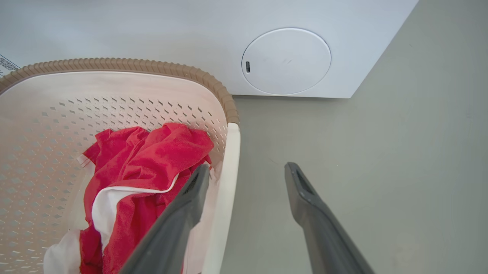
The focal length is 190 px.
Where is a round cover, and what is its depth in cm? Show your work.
Pixel: (286, 61)
Edges: (241, 61), (331, 61)
Span in the image = 331 − 241 = 90 px
Physical span ≈ 10.4 cm
Depth = focal length × physical span ÷ span in the image = 190 × 10.4 ÷ 90 = 22.0 cm
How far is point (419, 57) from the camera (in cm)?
31.2
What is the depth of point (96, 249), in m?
0.169
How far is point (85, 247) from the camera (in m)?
0.162
